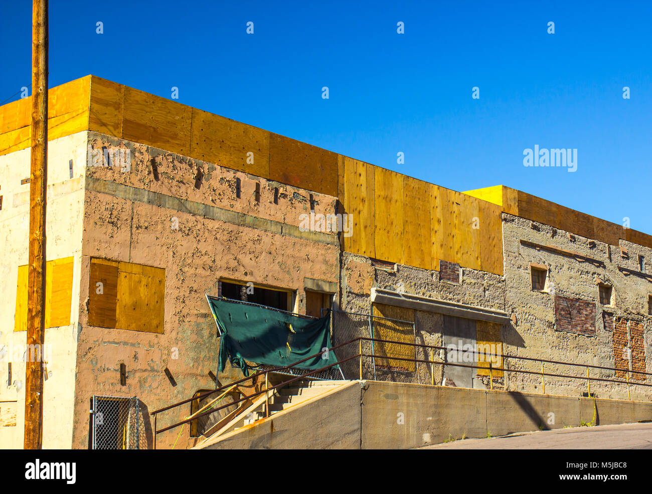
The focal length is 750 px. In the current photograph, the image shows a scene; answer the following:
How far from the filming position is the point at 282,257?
17.9 metres

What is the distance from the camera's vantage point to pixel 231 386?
15.5 meters

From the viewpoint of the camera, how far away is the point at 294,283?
1797 centimetres

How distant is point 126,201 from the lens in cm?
1524

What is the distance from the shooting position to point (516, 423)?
19344 millimetres

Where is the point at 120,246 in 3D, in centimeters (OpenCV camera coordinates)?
(-410, 0, 1498)

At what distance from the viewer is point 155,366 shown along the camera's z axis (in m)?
15.0

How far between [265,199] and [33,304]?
659 centimetres

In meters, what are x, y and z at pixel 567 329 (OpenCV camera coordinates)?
(7.86, 2.70, 24.47)

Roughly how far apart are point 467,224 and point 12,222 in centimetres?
1270

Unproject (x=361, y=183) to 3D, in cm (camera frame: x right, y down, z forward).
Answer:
(94, -170, 2006)

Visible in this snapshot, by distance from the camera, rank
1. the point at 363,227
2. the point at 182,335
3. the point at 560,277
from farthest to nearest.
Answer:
the point at 560,277, the point at 363,227, the point at 182,335

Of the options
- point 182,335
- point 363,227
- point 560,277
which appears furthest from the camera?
point 560,277

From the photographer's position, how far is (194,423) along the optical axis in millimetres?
15484

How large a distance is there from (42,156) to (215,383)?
5.91m

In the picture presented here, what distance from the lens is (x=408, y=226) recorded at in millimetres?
20875

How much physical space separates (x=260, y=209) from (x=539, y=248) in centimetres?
1098

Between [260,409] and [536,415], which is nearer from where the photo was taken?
[260,409]

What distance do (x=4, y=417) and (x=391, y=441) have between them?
313 inches

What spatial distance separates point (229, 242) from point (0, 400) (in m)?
5.66

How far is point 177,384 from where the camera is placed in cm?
1527

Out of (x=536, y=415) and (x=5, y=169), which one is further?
(x=536, y=415)

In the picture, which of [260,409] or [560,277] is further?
[560,277]
